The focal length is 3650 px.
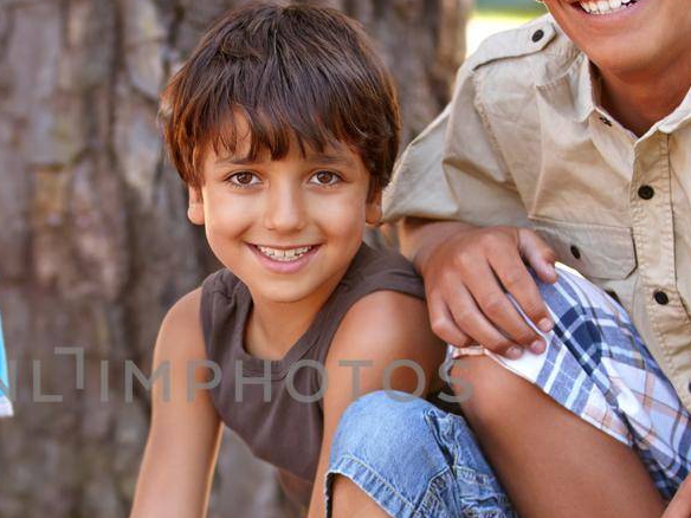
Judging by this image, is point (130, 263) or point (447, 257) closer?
point (447, 257)

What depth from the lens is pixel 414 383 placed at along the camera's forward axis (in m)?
4.95

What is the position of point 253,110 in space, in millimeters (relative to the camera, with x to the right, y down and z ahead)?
(-120, -195, 4797)

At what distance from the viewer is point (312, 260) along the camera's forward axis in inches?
192

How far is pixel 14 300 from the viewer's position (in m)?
6.48

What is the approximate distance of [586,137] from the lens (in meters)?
4.93

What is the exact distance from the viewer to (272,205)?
15.8 feet

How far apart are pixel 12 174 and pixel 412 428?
6.70 feet

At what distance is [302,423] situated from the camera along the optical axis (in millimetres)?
5060

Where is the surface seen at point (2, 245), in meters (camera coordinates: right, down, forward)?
(-0.61, -0.02, 6.47)

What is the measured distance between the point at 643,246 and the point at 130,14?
1639mm

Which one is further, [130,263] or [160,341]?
[130,263]

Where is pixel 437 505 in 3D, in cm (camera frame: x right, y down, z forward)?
(11, 31, 452)

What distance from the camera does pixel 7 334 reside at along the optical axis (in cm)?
650

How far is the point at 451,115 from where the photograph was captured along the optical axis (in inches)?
205

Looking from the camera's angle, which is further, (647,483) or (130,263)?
(130,263)

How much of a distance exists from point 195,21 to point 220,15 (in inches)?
3.8

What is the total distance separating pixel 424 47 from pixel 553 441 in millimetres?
2057

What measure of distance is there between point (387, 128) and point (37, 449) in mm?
1778

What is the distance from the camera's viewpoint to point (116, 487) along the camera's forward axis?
6.56 metres

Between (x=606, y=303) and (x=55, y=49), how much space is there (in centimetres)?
172
